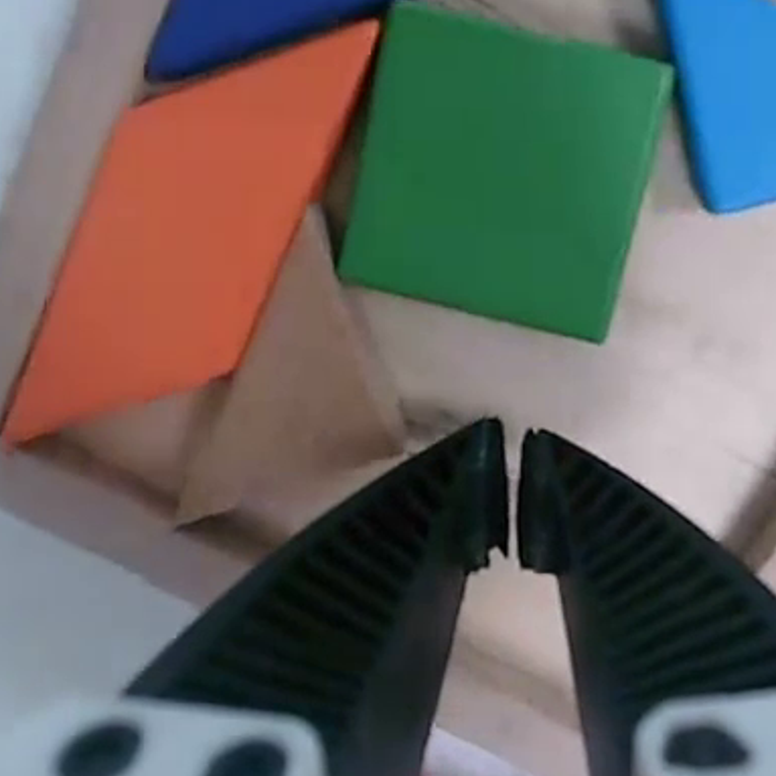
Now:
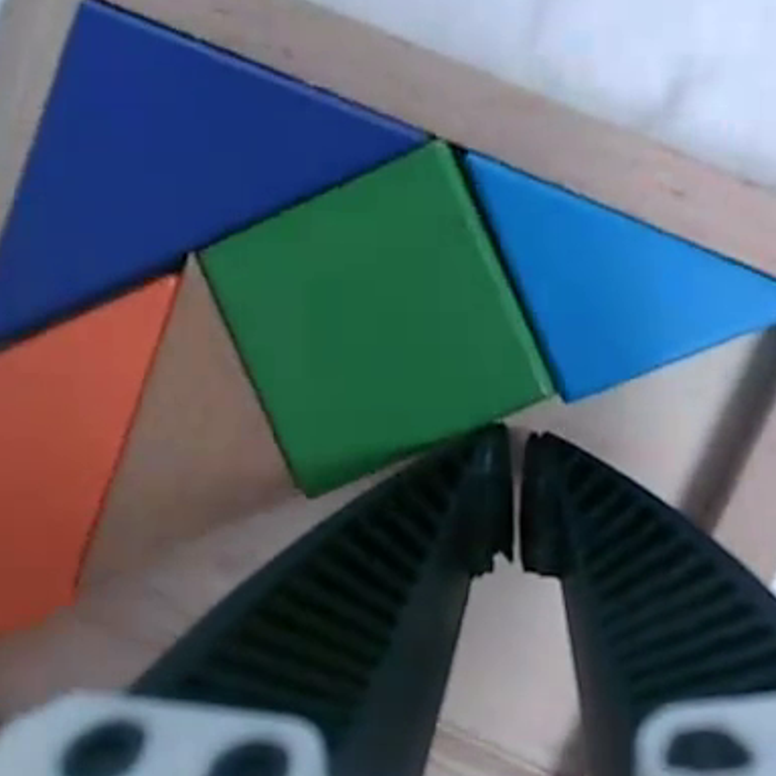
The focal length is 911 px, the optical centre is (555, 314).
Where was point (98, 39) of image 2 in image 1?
out of view
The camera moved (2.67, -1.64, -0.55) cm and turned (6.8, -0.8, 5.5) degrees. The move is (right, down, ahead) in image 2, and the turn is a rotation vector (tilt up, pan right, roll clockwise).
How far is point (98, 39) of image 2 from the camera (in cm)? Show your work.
Match in image 1: out of view, so can't triangulate
Depth ≈ 11.8 cm
